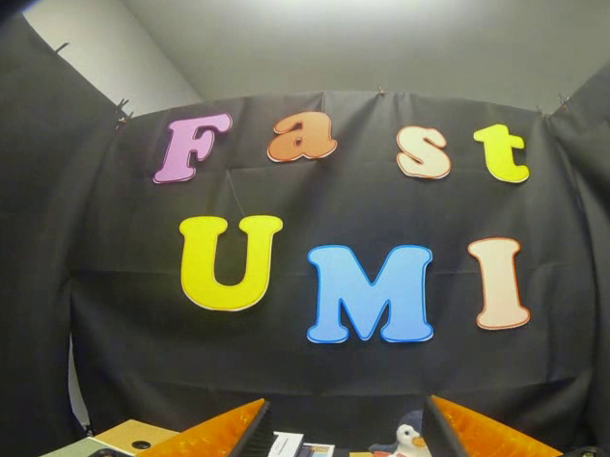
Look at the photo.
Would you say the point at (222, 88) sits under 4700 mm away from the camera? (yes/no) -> yes
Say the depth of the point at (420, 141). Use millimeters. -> ~1005 mm
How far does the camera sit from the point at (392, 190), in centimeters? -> ~94.2 cm
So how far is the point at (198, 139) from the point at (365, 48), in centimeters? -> ~176.3 cm
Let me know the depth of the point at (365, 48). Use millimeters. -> ~2094 mm
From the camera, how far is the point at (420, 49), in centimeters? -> ~195.2 cm
